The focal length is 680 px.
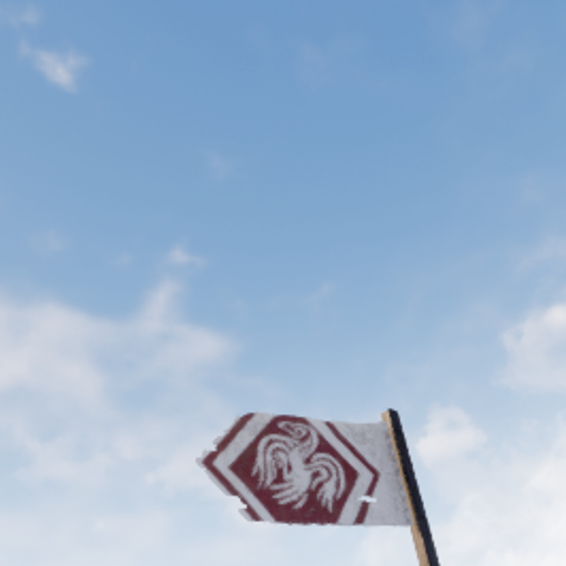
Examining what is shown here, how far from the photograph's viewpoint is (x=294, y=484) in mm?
8152

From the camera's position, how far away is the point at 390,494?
8.72 metres

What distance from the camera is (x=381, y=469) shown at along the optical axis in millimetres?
8908

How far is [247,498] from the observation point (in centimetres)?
774

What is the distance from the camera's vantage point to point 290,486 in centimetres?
811

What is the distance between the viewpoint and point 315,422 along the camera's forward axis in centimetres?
889
